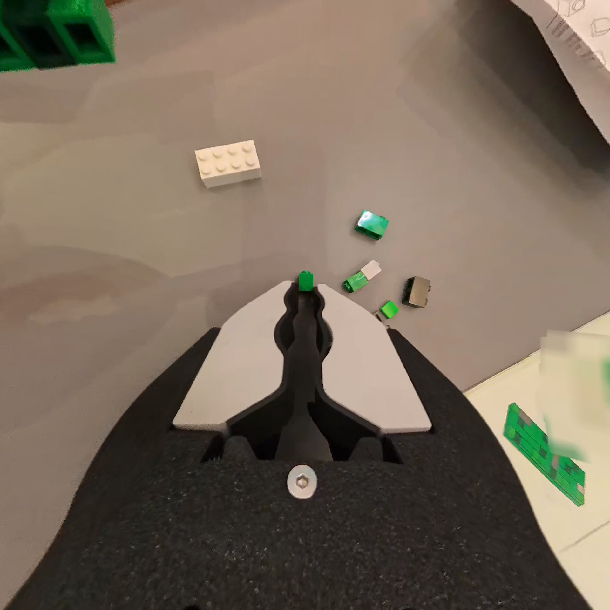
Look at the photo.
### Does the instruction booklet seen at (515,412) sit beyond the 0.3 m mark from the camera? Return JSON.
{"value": false}

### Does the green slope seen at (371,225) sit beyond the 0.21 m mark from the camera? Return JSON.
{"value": false}

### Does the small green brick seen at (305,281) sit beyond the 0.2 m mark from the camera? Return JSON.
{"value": false}

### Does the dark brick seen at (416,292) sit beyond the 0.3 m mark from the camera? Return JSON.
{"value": false}

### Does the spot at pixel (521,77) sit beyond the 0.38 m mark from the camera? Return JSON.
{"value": false}

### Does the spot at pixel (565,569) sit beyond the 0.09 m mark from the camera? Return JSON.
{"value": true}

